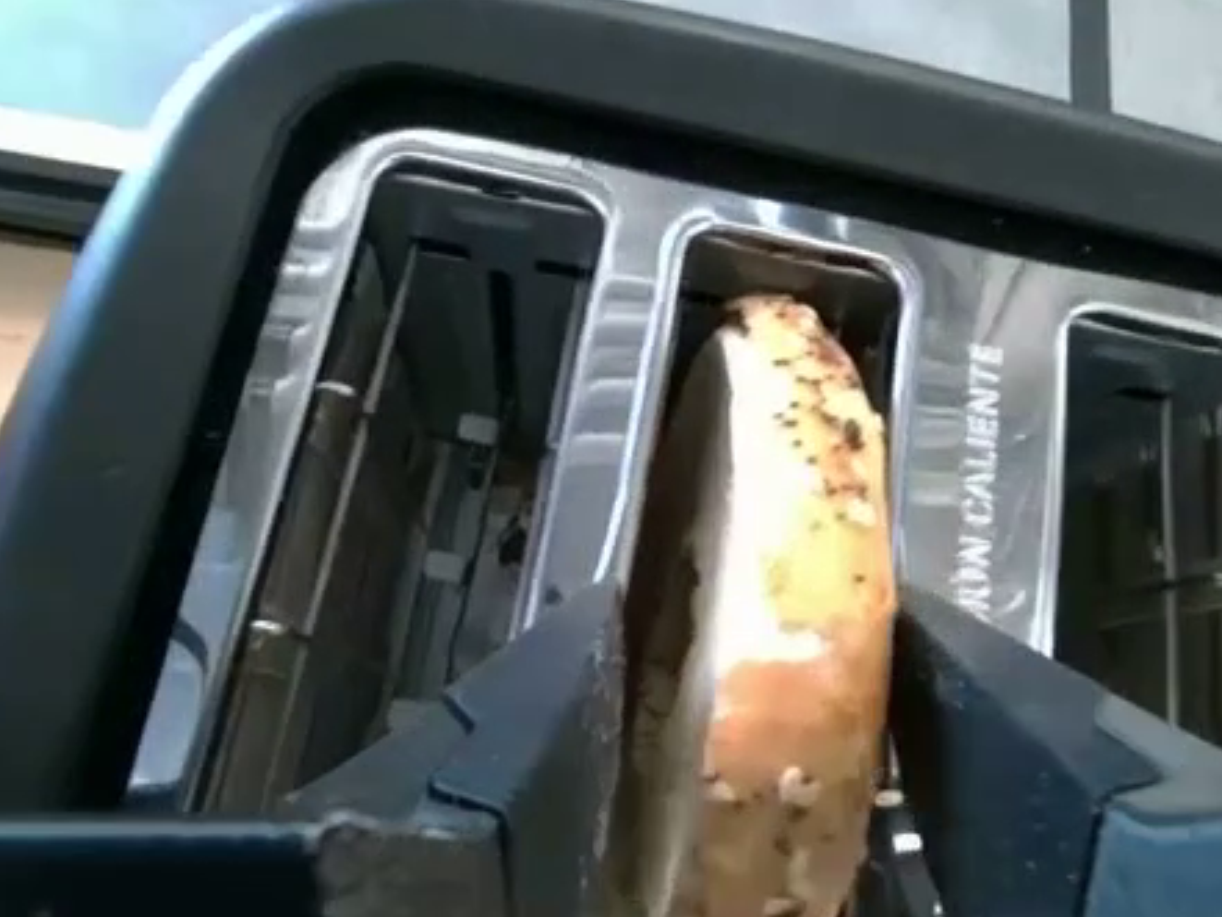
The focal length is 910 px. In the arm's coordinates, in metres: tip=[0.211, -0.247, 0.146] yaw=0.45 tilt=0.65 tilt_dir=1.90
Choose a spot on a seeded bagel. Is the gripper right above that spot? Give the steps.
Seeded bagel: at (782, 566)
Going straight down, the gripper lands at: (754, 626)
Error right in the image: about 0.000 m
Error up in the image: about 0.004 m
Image right, in the arm's axes = (cos(yaw), sin(yaw)) = (cos(0.45), sin(0.45)) = (0.900, 0.435)
Image up, in the arm's axes = (-sin(yaw), cos(yaw)) = (-0.435, 0.900)
Move = error right * image right + error up * image up = 0.000 * (0.900, 0.435) + 0.004 * (-0.435, 0.900) = (-0.002, 0.004) m
Target = tip + move = (0.211, -0.247) + (-0.002, 0.004) = (0.209, -0.243) m
Length of the move = sqrt((-0.002)^2 + 0.004^2) = 0.004 m
Lined up (within 0.02 m)? 0.004 < 0.02, so yes
